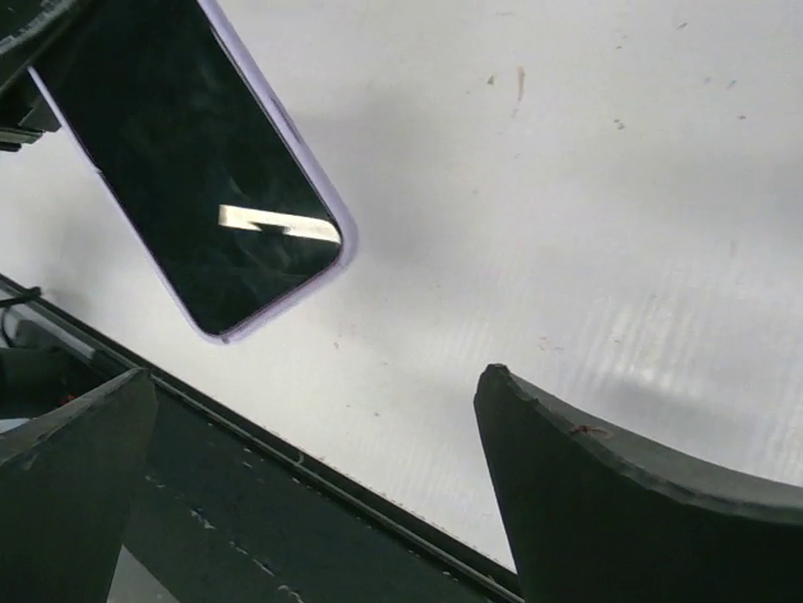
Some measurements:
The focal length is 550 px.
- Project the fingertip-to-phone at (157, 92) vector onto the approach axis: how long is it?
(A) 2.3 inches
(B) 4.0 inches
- (B) 4.0 inches
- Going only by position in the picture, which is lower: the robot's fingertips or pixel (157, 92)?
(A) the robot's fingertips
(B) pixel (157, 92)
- (A) the robot's fingertips
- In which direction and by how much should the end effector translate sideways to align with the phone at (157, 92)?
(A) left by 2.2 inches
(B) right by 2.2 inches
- (A) left by 2.2 inches
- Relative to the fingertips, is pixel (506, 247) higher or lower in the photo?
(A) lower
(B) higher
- (B) higher
